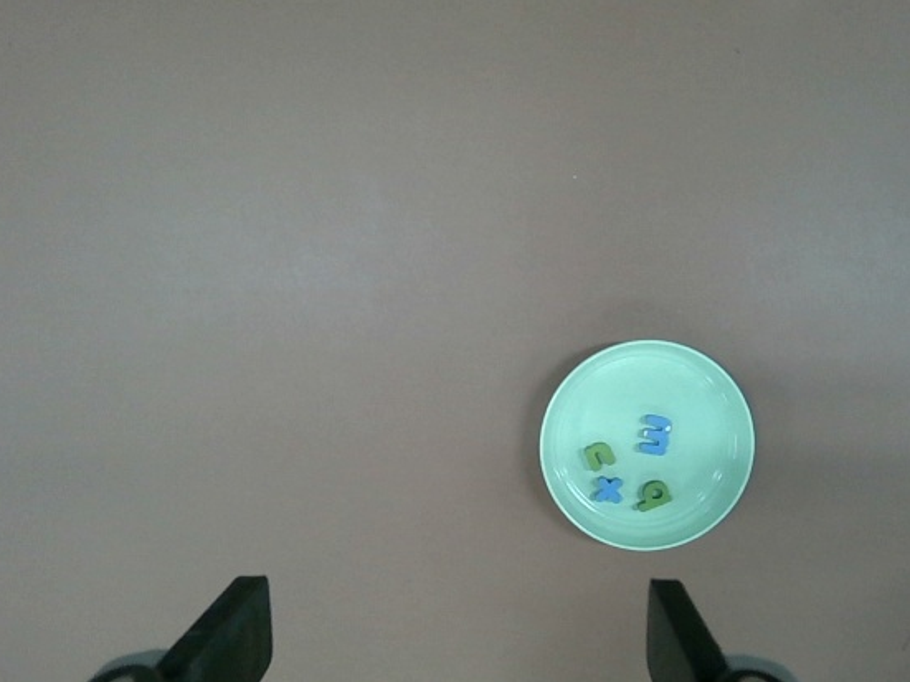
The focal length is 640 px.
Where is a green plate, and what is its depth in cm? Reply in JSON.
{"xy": [653, 489], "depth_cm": 61.8}
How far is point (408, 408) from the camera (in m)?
0.622
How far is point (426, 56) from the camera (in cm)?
58.9
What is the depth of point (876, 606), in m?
0.638
